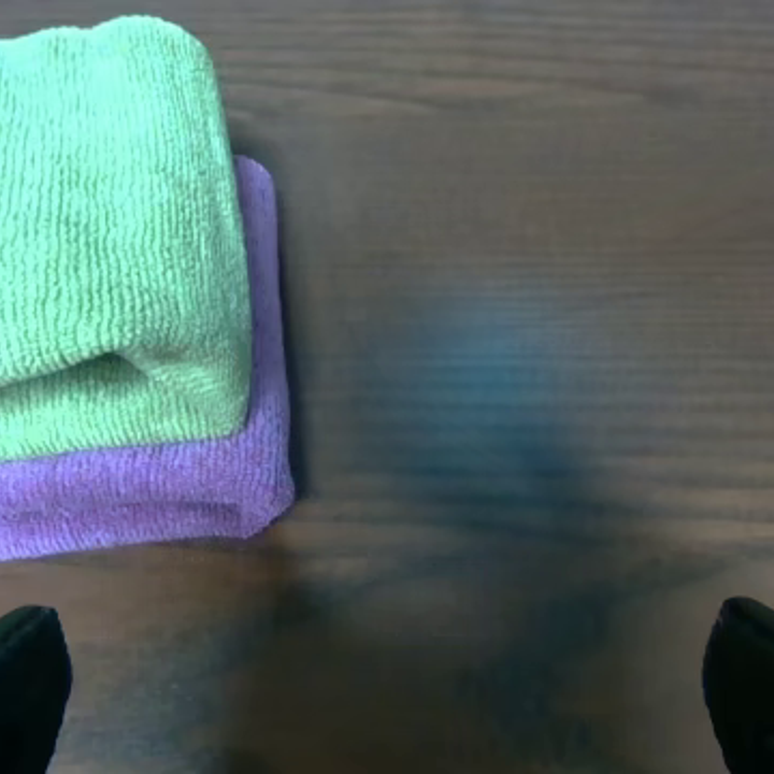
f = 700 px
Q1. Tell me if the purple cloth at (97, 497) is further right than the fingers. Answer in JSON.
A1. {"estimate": false}

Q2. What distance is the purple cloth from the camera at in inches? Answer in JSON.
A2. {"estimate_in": 6.7}

